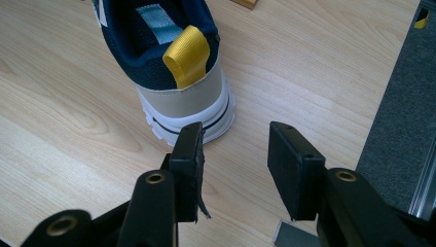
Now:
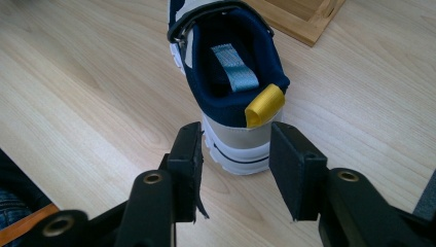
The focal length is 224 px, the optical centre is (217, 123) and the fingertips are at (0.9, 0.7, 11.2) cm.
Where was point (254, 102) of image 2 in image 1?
[171, 47]
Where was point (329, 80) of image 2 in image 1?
[272, 42]
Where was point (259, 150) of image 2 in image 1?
[202, 116]
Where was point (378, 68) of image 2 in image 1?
[318, 26]
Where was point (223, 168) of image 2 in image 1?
[168, 144]
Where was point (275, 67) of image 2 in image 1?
[204, 19]
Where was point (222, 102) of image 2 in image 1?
[142, 59]
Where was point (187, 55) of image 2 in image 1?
[100, 11]
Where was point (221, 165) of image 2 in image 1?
[166, 141]
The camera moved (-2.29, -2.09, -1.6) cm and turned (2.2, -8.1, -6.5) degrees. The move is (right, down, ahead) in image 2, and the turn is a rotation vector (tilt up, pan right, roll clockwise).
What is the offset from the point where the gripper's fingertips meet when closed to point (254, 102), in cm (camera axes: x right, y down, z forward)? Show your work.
In image 1: (171, 47)
Lens distortion: small
Without the rotation = (171, 47) rotated by (-2.2, 8.1, 6.5) degrees = (212, 55)
Shift in y = 55 − 102 = -47 px
Pixels from centre = 55 − 123 = -68 px
Depth = (focal length × move down − pixels from centre × move ahead) ÷ shift = (224 × (-2.09) − (-68) × (-1.6)) ÷ (-47) = (-468.16 − 108.8) ÷ (-47) = -576.96 ÷ (-47) = 12.3 cm
Right of the camera = (x − centre x) × depth ÷ focal length = (254 − 217) × 12.3 ÷ 224 = 2.0 cm
Down from the camera = (y − centre y) × depth ÷ focal length = (102 − 123) × 12.3 ÷ 224 = -1.2 cm
From the fingertips = (right, down, depth) − fingertips = (2.0, -1.2, 12.3) − (0.9, 0.7, 11.2) = (1.1, -1.9, 1.1) cm
Would the fingertips close on that exact spot? no
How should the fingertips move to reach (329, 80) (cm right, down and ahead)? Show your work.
In image 1: (272, 42)
Lens distortion: small
Without the rotation = (272, 42) rotated by (-2.2, 8.1, 6.5) degrees = (315, 57)
Shift in y = 57 − 80 = -23 px
Pixels from centre = 57 − 123 = -66 px
Depth = (focal length × move down − pixels from centre × move ahead) ÷ shift = (224 × (-2.09) − (-66) × (-1.6)) ÷ (-23) = (-468.16 − 105.6) ÷ (-23) = -573.76 ÷ (-23) = 24.9 cm
Right of the camera = (x − centre x) × depth ÷ focal length = (329 − 217) × 24.9 ÷ 224 = 12.4 cm
Down from the camera = (y − centre y) × depth ÷ focal length = (80 − 123) × 24.9 ÷ 224 = -4.8 cm
From the fingertips = (right, down, depth) − fingertips = (12.4, -4.8, 24.9) − (0.9, 0.7, 11.2) = (11.5, -5.5, 13.7) cm
Would the fingertips close on that exact spot? no
